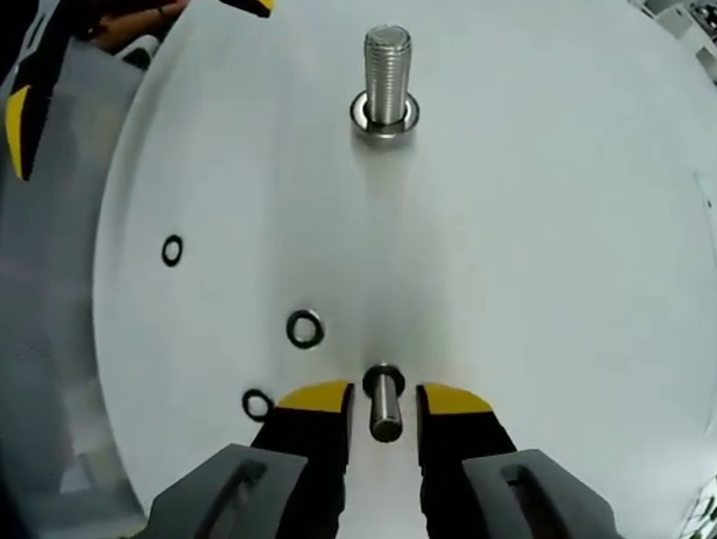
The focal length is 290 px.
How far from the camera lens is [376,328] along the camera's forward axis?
5.28 inches

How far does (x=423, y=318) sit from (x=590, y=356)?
0.11m

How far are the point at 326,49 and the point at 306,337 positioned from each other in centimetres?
19.1

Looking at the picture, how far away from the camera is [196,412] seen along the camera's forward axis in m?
0.13

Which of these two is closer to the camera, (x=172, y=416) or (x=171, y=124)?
(x=172, y=416)

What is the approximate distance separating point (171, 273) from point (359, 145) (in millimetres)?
133

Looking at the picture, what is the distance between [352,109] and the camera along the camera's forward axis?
13.6cm

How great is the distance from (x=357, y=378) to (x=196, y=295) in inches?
3.84

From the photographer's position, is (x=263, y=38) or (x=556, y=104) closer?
(x=556, y=104)

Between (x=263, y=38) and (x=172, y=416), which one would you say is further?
(x=263, y=38)

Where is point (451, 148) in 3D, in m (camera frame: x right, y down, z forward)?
(0.051, -0.067, 0.144)

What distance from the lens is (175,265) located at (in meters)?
0.15

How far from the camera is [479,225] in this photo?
13.8 cm

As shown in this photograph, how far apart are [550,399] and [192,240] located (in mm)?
220

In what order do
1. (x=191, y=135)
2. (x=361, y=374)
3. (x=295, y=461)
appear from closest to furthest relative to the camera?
(x=295, y=461)
(x=361, y=374)
(x=191, y=135)

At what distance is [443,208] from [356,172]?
0.05 metres

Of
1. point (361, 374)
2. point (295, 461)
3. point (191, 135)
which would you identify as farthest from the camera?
point (191, 135)

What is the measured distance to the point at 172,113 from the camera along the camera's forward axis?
0.17 metres

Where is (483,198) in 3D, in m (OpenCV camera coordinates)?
(0.066, -0.037, 0.139)

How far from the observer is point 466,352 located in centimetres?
12.9

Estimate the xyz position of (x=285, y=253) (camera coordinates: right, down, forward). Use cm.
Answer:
(-3.7, -0.8, 14.3)

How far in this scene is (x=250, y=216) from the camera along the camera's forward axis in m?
0.15

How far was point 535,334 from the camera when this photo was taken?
12.7cm
